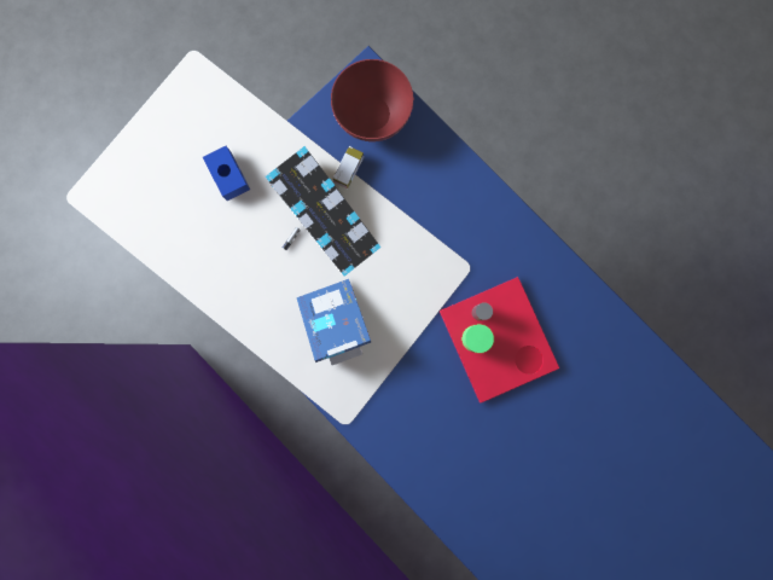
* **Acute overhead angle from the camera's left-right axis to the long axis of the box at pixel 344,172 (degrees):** 64°
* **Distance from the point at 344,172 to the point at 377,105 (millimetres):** 141 mm
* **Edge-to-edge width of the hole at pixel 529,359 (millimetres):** 49 mm
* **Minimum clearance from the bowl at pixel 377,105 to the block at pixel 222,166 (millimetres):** 187 mm
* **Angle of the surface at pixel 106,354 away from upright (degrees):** 0°
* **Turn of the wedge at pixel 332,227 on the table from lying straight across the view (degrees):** 51°
